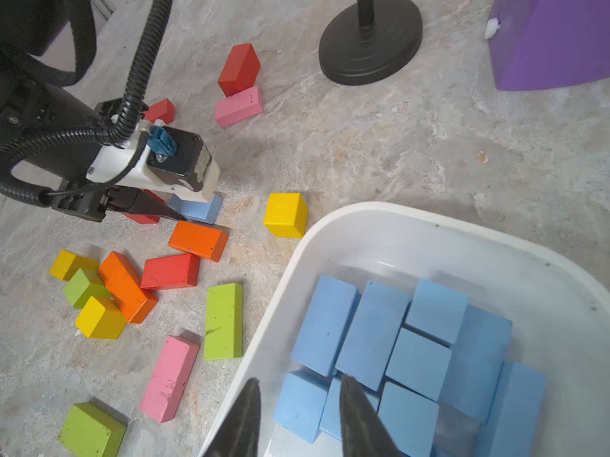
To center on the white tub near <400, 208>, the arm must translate right.
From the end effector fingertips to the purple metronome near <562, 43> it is two hundred ninety-seven millimetres.
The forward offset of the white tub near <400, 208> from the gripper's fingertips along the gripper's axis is ninety millimetres.
